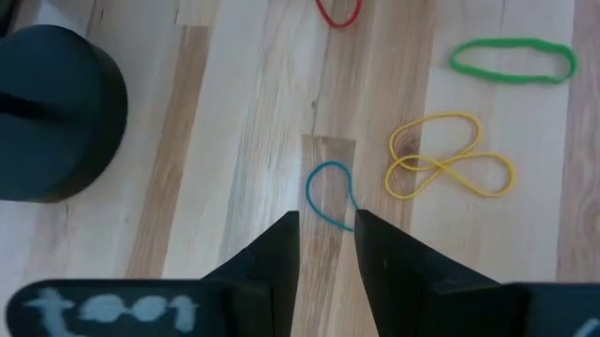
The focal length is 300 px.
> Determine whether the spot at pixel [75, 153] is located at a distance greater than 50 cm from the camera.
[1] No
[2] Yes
1
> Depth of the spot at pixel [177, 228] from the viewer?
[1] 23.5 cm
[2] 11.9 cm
1
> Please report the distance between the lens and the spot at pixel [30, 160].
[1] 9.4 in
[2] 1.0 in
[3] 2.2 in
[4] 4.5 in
1
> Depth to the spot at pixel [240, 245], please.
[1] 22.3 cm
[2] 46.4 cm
1
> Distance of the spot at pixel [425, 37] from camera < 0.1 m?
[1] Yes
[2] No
2
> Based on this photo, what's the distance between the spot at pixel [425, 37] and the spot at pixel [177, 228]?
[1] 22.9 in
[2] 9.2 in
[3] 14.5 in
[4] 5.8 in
2
